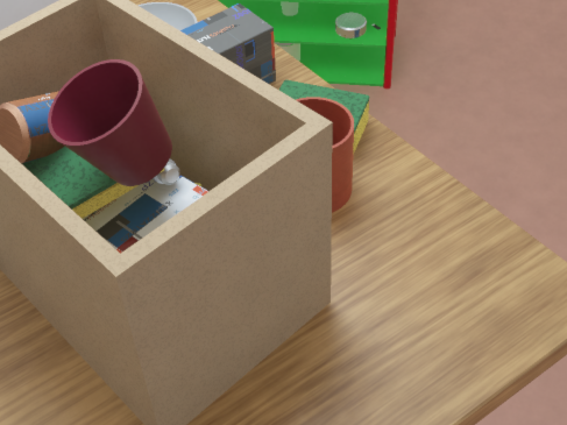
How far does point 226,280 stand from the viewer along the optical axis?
619 mm

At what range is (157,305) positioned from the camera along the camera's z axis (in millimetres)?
570

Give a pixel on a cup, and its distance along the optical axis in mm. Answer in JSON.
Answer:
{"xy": [100, 112], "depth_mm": 666}

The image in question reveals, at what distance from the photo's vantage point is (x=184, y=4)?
1119 millimetres

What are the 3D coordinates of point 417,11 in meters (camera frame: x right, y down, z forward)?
(0.422, -0.636, 2.622)

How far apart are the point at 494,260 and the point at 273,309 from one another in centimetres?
23.4

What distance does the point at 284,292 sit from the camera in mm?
698

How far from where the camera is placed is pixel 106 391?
71.5 centimetres

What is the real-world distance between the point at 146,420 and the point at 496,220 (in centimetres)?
39.1

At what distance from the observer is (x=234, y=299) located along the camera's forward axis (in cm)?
64.3

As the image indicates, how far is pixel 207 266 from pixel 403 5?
221.6 centimetres

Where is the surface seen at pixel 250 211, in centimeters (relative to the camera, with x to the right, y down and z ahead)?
(-2.3, -0.1, 59.4)

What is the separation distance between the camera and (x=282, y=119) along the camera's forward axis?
63.3 cm

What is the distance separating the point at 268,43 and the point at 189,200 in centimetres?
30.9

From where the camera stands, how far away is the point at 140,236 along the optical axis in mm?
689
